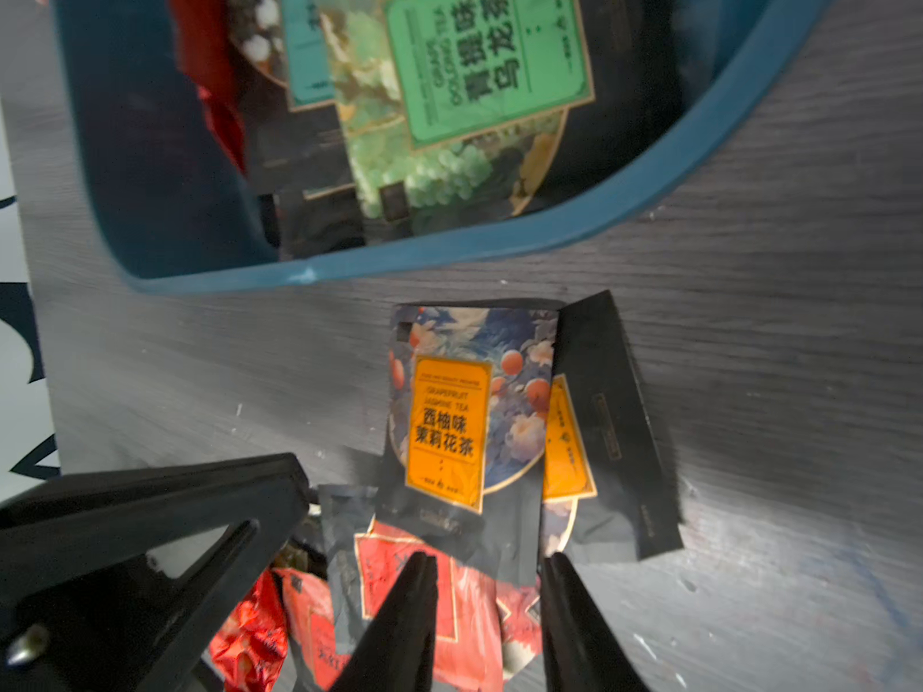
How far does the hand need to go straight ahead to be even with the orange label at (447, 433)?
54 mm
How far should the hand move laterally to line up with the orange label at (447, 433)?
21 mm left
